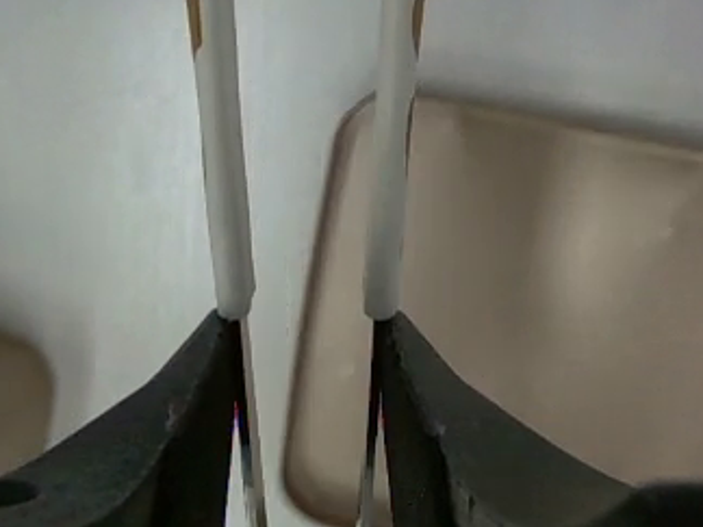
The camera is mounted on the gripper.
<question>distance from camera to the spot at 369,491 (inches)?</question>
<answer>That's 14.2 inches.</answer>
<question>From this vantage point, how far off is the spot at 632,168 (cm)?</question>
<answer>29.3 centimetres or so.</answer>
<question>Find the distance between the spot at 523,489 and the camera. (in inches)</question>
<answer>Depth: 2.9 inches.</answer>
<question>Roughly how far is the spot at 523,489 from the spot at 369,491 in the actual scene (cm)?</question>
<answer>About 29.6 centimetres apart.</answer>
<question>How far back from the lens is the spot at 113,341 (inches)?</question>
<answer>Roughly 14.4 inches from the viewpoint.</answer>
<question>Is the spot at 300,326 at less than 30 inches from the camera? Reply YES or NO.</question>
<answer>YES</answer>
